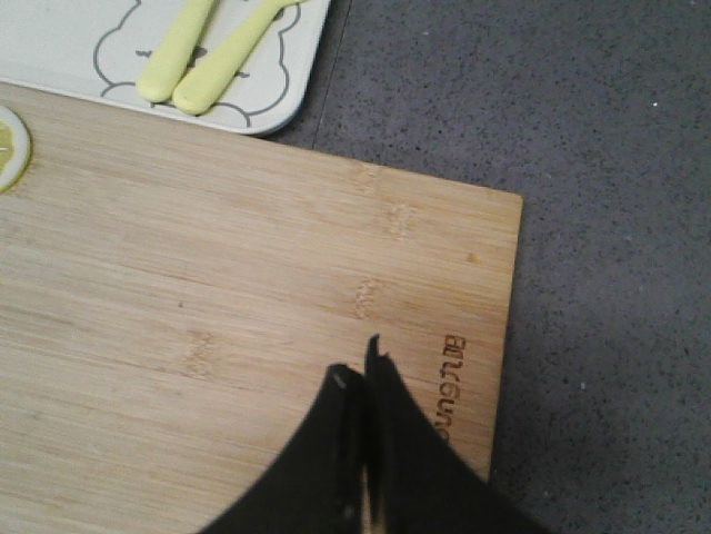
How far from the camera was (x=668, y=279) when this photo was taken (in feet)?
0.981

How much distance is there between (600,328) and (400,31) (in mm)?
212

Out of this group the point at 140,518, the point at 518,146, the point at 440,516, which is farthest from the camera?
the point at 518,146

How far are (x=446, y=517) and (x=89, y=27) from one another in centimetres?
35.4

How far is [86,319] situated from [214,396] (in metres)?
0.072

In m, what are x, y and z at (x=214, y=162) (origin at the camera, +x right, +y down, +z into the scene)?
(-0.072, -0.048, 0.290)

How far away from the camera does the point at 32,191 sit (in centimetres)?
28.0

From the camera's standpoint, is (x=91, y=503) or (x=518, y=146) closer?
(x=91, y=503)

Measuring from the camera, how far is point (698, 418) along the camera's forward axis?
27.5 cm

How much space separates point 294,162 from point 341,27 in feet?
0.356

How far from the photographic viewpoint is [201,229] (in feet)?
0.913

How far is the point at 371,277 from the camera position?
273 millimetres

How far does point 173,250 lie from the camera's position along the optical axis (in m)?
0.274

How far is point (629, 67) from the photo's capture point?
1.130 ft

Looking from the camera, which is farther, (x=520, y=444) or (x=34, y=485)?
(x=520, y=444)

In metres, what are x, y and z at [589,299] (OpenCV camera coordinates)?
(0.126, 0.024, 0.293)

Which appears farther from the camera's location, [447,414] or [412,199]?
[412,199]

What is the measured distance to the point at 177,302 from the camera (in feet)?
0.871

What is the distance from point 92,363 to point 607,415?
248mm

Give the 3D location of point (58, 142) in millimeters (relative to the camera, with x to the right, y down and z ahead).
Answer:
(-154, -58, 289)

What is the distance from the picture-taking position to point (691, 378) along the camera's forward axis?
0.923ft

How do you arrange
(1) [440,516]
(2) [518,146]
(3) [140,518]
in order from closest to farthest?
(1) [440,516] → (3) [140,518] → (2) [518,146]

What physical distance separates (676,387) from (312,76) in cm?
26.1
